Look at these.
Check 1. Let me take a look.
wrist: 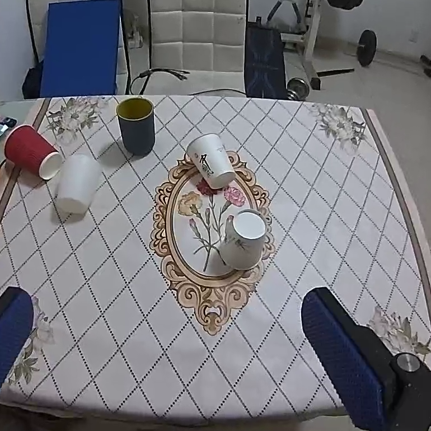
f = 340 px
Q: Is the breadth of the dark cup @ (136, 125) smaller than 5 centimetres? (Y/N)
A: N
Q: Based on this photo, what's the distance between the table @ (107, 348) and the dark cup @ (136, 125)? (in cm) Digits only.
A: 39.7
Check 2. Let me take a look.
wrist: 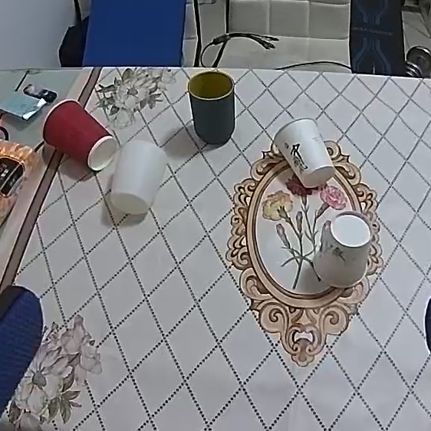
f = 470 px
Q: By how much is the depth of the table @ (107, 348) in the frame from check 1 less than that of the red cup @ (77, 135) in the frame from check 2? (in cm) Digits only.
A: 24.2
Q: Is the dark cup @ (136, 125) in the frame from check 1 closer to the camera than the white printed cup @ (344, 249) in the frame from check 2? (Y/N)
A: N
